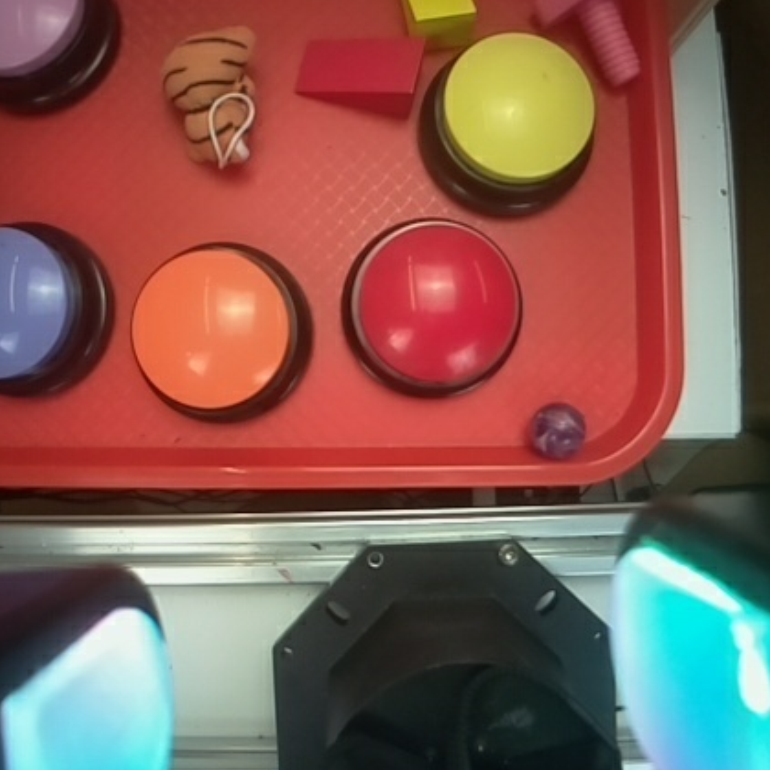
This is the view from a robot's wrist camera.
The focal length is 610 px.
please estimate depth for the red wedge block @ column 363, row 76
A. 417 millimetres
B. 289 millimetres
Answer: B.
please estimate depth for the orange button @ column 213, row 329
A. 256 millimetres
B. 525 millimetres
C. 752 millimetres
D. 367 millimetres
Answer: A.
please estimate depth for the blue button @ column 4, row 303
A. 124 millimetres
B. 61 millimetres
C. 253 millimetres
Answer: C.
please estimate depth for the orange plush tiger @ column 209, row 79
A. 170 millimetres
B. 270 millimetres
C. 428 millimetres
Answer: B.
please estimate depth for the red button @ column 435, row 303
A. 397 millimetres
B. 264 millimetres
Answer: B.
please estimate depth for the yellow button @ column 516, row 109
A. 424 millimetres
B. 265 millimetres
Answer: B.
